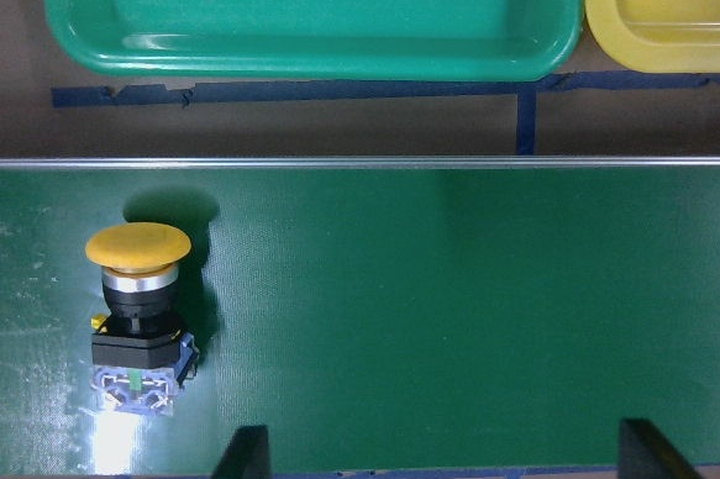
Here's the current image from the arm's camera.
**The green tray at (x=341, y=5): offset from the fingertips, in the hand frame?
A) 41mm to the left / 159mm down / 143mm forward B) 41mm to the left / 159mm up / 143mm forward C) 41mm to the right / 159mm down / 143mm forward D) 41mm to the right / 159mm up / 143mm forward**
B

